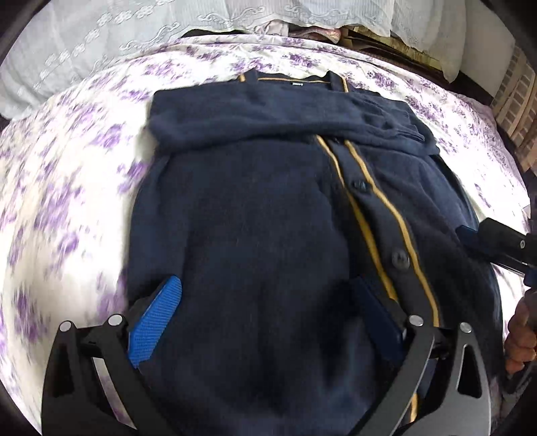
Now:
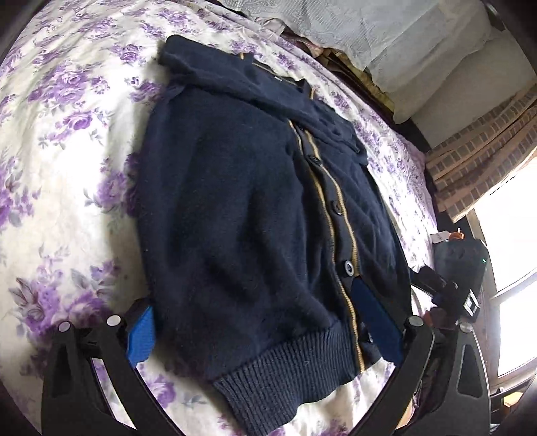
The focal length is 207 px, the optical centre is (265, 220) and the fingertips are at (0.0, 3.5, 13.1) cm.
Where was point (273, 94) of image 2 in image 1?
[290, 111]
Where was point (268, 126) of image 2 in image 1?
[286, 165]
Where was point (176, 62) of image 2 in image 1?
[160, 126]
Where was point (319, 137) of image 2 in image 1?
[366, 143]
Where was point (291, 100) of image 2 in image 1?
[318, 107]
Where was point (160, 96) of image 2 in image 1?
[145, 178]
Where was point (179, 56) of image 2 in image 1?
[164, 116]
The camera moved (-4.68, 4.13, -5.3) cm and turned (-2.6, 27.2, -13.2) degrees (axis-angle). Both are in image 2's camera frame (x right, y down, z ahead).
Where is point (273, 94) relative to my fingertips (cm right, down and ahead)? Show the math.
Same point in image 1: (290, 111)
Lens distortion: large, but it has little effect on this depth
Corrected for the turn = (290, 111) rotated by (2.6, -27.2, 13.2) degrees = (217, 93)
Parallax in x = 217 - 273 = -56 px
Pixels from centre = 217 - 265 = -48 px
Depth = (focal length * move right - pixels from centre * move ahead) / parallax = (207 * (-4.68) - (-48) * (-5.3)) / (-56) = (-968.76 - 254.4) / (-56) = -1223.16 / (-56) = 21.8 cm
Right of the camera ≈ 0.9 cm
Down from the camera ≈ -15.4 cm
From the fingertips = (right, down, depth) - fingertips = (0.9, -15.4, 21.8) - (0.0, 3.5, 13.1) = (0.9, -18.9, 8.7) cm
Between the fingers? no
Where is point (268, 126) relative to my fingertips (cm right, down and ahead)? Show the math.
Same point in image 1: (286, 165)
Lens distortion: small
Corrected for the turn = (286, 165) rotated by (2.6, -27.2, 13.2) degrees = (199, 146)
Parallax in x = 199 - 268 = -69 px
Pixels from centre = 199 - 265 = -66 px
Depth = (focal length * move right - pixels from centre * move ahead) / parallax = (207 * (-4.68) - (-66) * (-5.3)) / (-69) = (-968.76 - 349.8) / (-69) = -1318.56 / (-69) = 19.1 cm
Right of the camera ≈ 0.3 cm
Down from the camera ≈ -9.3 cm
From the fingertips = (right, down, depth) - fingertips = (0.3, -9.3, 19.1) - (0.0, 3.5, 13.1) = (0.3, -12.8, 6.0) cm
Between the fingers? no
